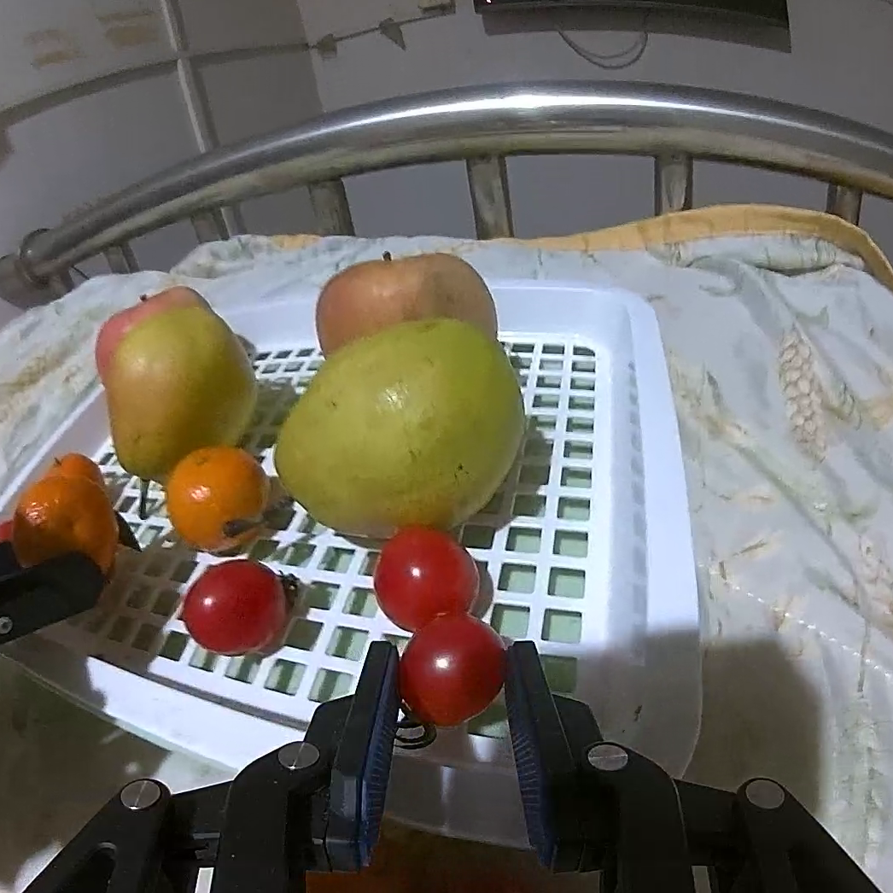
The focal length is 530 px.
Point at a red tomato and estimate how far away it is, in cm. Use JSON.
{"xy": [450, 668], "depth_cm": 11.3}
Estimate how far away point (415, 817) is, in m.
0.097
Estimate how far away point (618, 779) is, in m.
0.071
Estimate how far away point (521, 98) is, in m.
0.280
